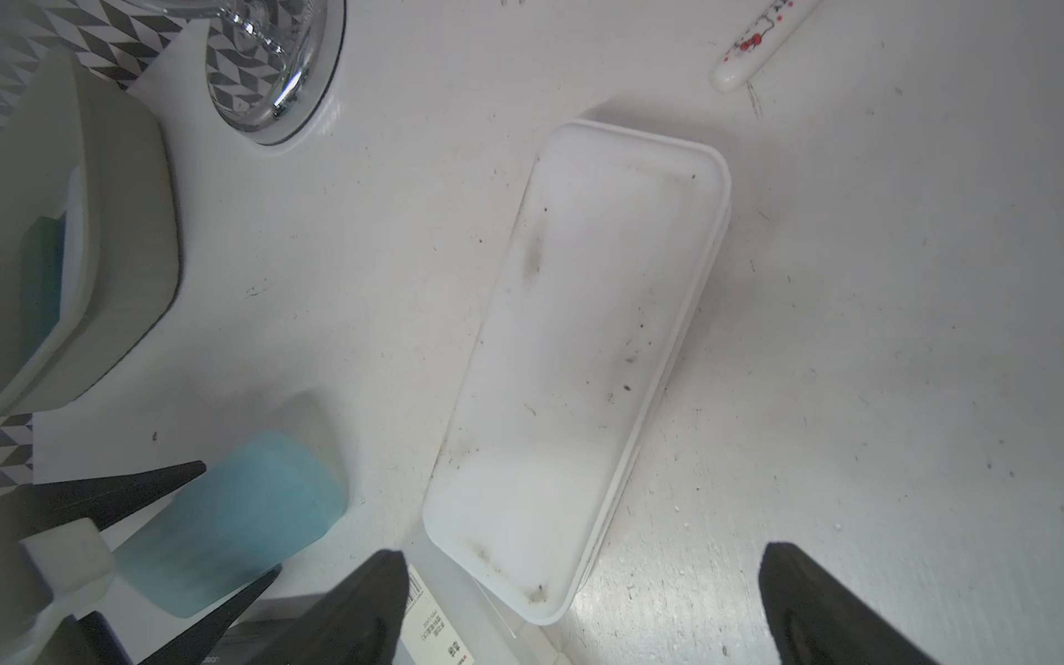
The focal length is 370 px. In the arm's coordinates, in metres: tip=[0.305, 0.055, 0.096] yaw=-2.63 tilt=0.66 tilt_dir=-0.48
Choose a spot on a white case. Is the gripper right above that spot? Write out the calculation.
White case: at (588, 345)
Spot straight below the gripper: (620, 486)
Offset right in the picture ≈ -0.013 m
Offset up in the picture ≈ 0.054 m
Picture right, in the arm's axes = (cos(yaw), sin(yaw)) = (cos(-2.63), sin(-2.63)) = (-0.872, -0.490)
Picture up, in the arm's axes = (-sin(yaw), cos(yaw)) = (0.490, -0.872)
Move = offset right · picture right + offset up · picture up = -0.013 · (-0.872, -0.490) + 0.054 · (0.490, -0.872) = (0.038, -0.041) m
New position = tip + move = (0.305, 0.055) + (0.038, -0.041) = (0.343, 0.014) m
Length of the move = √(0.038² + (-0.041)²) = 0.056 m
Lined up (within 0.02 m)? 0.056 ≥ 0.02, so no
